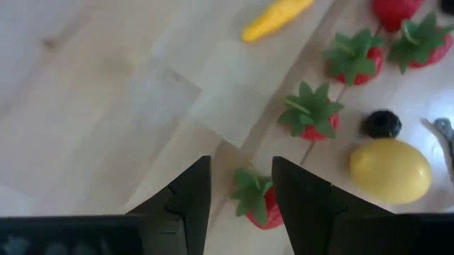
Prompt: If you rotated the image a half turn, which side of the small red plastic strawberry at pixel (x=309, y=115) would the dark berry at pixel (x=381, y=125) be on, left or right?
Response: left

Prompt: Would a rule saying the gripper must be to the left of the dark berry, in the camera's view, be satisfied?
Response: yes

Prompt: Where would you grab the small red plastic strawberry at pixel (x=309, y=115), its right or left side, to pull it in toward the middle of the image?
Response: left

